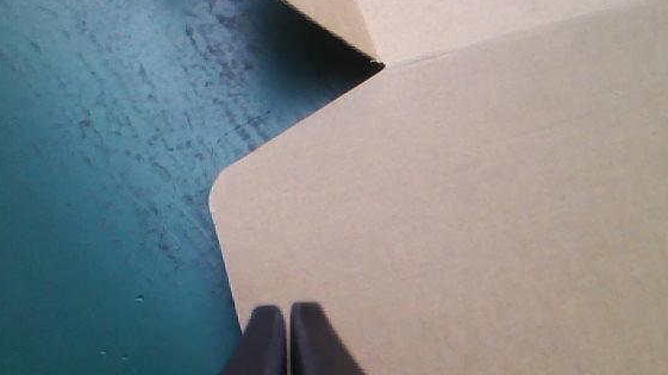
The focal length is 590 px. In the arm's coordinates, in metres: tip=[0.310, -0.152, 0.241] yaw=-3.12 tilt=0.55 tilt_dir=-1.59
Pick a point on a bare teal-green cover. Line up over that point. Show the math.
Bare teal-green cover: at (49, 235)
Going straight down, the gripper lands at: (279, 323)
Gap right in the image ≈ -0.111 m
Gap up in the image ≈ 0.046 m
Image right, in the arm's axes = (cos(yaw), sin(yaw)) = (cos(-3.12), sin(-3.12)) = (-1.000, -0.022)
Image up, in the arm's axes = (-sin(yaw), cos(yaw)) = (0.022, -1.000)
Move = gap right × image right + gap up × image up = -0.111 × (-1.000, -0.022) + 0.046 × (0.022, -1.000) = (0.112, -0.044) m
New position = tip + move = (0.310, -0.152) + (0.112, -0.044) = (0.422, -0.196) m
Distance to move = √(0.112² + (-0.044)²) = 0.120 m
Lined up already (within 0.02 m)? 0.120 ≥ 0.02, so no
